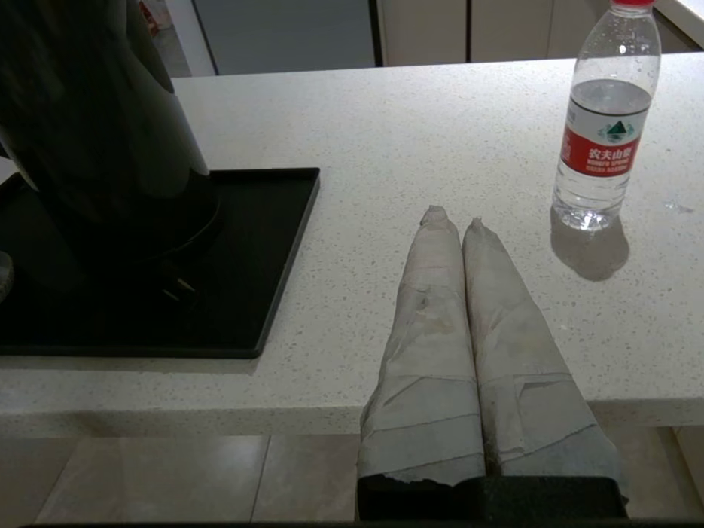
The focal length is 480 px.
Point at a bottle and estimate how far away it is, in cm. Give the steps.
Pixel: (618, 59)
Endpoints: (568, 104), (644, 120)
Size in the image = sqrt((644 - 568)^2 + (120 - 104)^2) = 78 px
True size ≈ 5.8 cm
Distance from the camera = focal length * true size / size in the image = 480 * 5.8 / 78 = 35.7 cm
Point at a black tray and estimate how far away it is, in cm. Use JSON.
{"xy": [66, 315], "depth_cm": 39.6}
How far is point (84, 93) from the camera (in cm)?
33.1
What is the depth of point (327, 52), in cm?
164.1
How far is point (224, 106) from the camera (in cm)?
65.5
